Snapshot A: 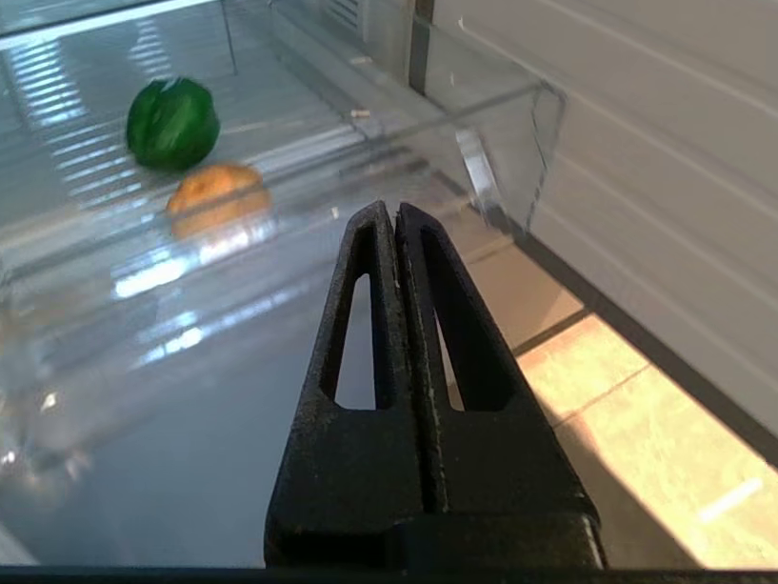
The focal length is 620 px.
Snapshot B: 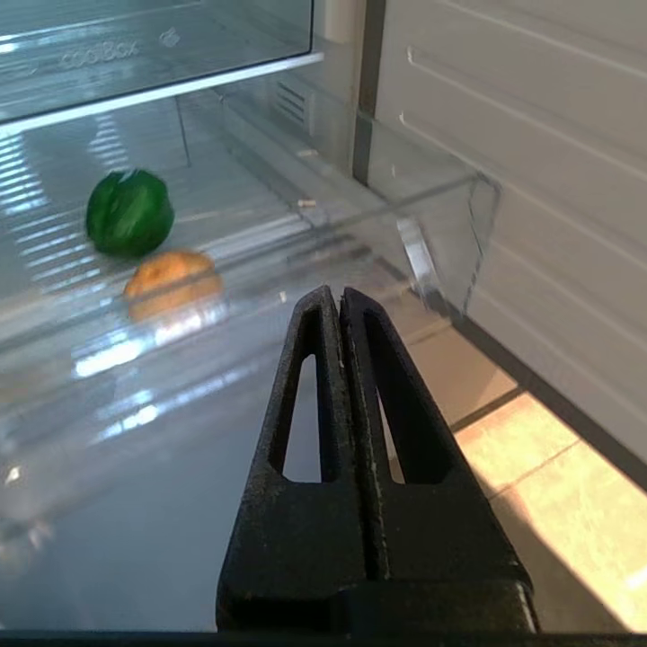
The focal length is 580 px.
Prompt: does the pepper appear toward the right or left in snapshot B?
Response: left

